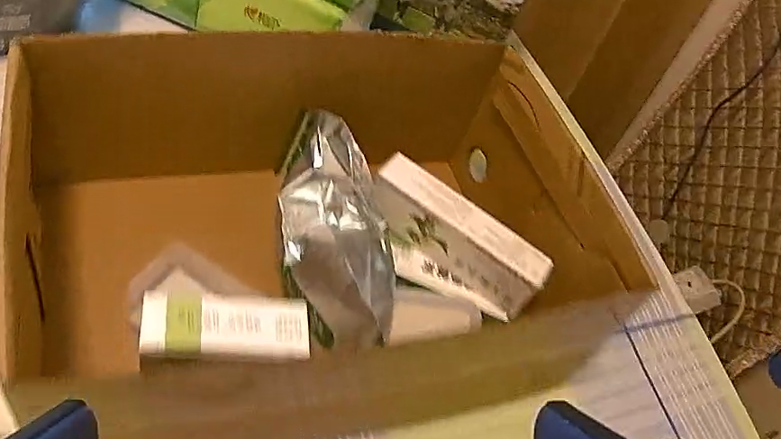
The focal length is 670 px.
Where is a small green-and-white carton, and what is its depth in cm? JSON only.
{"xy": [228, 326], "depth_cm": 27.5}
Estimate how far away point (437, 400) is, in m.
0.374
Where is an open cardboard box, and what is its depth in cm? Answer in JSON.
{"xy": [241, 401], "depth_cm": 29.2}
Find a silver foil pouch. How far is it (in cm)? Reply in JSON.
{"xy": [336, 234], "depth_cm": 38.7}
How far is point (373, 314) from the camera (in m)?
0.371
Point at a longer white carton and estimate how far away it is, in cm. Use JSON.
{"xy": [462, 234], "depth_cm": 41.6}
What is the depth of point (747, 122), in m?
0.809
